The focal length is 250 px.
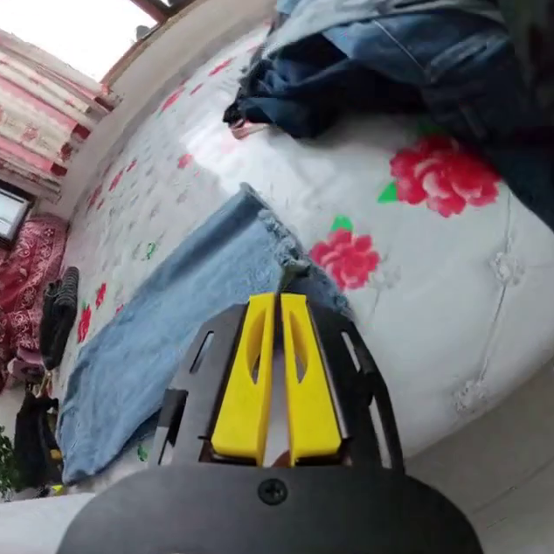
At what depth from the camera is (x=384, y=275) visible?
240mm

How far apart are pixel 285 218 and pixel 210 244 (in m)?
0.118

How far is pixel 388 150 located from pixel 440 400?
0.299 meters

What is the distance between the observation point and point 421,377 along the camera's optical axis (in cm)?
18.7

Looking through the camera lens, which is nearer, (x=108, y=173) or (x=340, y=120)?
(x=340, y=120)

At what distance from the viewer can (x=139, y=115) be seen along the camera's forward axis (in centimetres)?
134.3

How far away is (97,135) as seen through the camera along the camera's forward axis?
4.293 ft

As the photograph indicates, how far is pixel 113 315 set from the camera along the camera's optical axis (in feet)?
1.802

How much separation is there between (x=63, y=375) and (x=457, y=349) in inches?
48.88

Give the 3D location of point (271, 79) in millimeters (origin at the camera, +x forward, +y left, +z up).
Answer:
(362, 6, 349)

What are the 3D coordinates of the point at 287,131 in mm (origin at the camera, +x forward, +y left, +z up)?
(384, -19, 248)

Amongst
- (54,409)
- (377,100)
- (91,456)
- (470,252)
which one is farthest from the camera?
(54,409)

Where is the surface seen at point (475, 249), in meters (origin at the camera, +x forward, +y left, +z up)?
(0.197, -0.195, 0.032)

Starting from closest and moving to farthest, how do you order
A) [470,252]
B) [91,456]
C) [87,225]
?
1. [470,252]
2. [91,456]
3. [87,225]

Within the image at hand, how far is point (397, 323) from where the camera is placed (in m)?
0.217

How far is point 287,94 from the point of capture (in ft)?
1.087

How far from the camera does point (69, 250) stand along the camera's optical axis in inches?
51.55

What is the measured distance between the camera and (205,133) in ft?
2.048

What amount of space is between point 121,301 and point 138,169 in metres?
0.644

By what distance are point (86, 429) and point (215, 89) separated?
1183mm

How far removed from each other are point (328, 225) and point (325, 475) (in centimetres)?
28.3

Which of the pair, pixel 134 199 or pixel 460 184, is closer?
pixel 460 184
